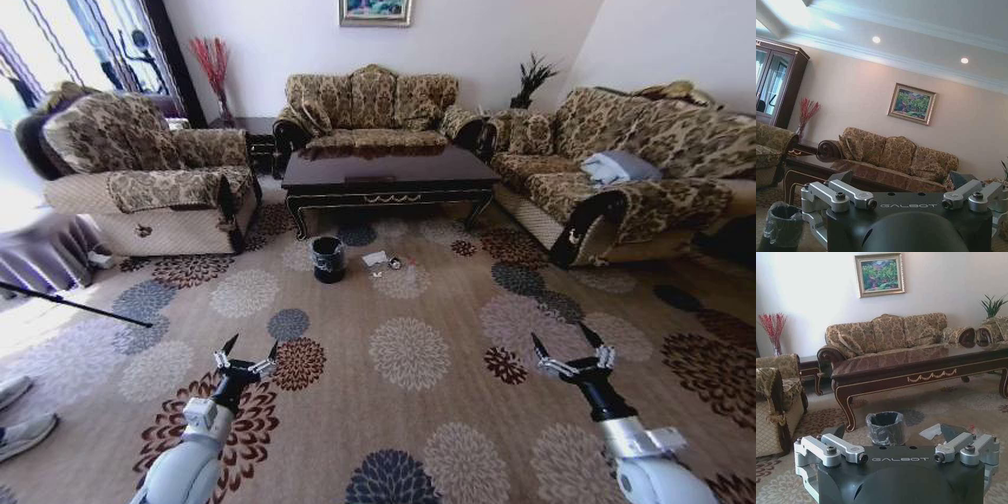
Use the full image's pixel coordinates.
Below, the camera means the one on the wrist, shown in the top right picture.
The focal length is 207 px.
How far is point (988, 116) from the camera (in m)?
3.846
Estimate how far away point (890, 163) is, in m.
3.471
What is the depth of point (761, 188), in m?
2.268
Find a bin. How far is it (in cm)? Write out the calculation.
Pixel: (782, 225)
Edges: (765, 225), (801, 235)
Size in pixels = sqrt((801 - 765)^2 + (235 - 225)^2) = 37 px
Physical size ≈ 21.6 cm
Distance = focal length * physical size / size in pixels = 207 * 21.6 / 37 = 120.8 cm
